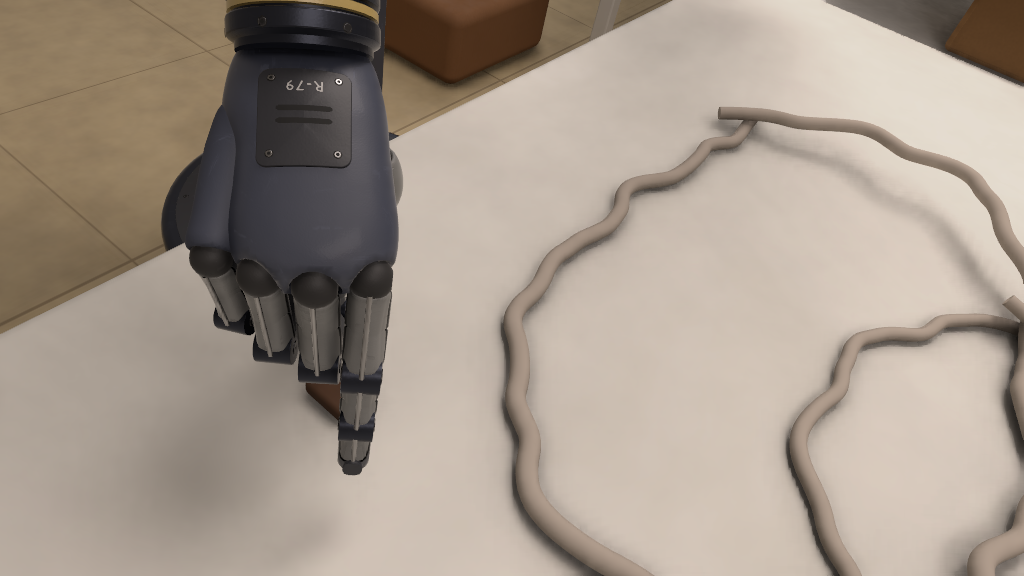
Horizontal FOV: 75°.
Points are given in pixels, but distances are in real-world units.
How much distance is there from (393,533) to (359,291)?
0.137 metres

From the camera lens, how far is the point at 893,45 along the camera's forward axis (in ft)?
2.945

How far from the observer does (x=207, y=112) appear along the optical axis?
171.2 cm

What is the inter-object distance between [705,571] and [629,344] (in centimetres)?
14.6

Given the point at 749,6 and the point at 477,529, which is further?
the point at 749,6

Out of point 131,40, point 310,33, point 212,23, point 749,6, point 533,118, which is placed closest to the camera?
point 310,33

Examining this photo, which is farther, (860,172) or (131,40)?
(131,40)

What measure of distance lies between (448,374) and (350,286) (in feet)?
0.495

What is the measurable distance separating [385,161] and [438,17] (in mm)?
1778

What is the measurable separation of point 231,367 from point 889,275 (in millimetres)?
490

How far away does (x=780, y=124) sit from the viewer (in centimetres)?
64.4

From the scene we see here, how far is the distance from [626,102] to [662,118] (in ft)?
0.127

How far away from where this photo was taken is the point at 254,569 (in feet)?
0.988

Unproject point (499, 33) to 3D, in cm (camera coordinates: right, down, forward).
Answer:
(-3.8, -77.0, 203.8)

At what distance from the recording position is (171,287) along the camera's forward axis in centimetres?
40.1

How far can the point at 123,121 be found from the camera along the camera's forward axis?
1.628 metres

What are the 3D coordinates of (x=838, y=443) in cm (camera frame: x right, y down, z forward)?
(19.9, 9.5, 41.1)

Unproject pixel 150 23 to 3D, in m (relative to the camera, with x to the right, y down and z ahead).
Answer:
(-1.049, -0.768, 1.956)

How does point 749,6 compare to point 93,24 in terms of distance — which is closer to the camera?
point 749,6

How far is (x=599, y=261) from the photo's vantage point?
48.8 cm

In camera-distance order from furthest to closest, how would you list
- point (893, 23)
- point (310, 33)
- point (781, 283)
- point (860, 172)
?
1. point (893, 23)
2. point (860, 172)
3. point (781, 283)
4. point (310, 33)

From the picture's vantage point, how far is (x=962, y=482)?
0.408 meters

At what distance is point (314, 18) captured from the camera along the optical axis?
245 mm
